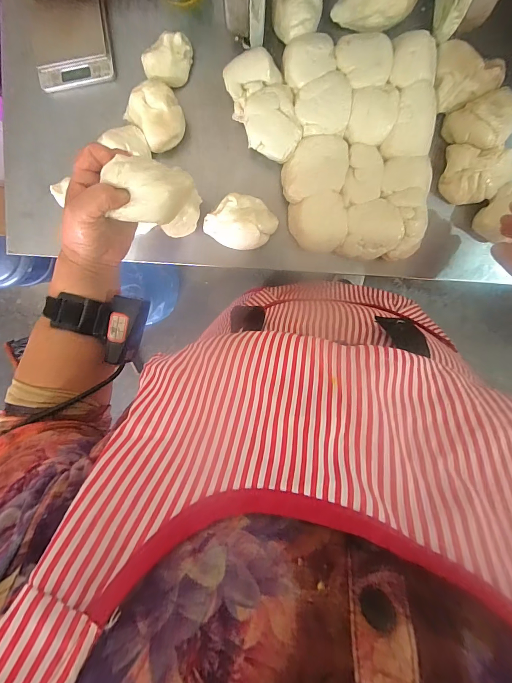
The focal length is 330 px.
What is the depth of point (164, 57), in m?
0.413
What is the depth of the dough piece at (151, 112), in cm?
43.2
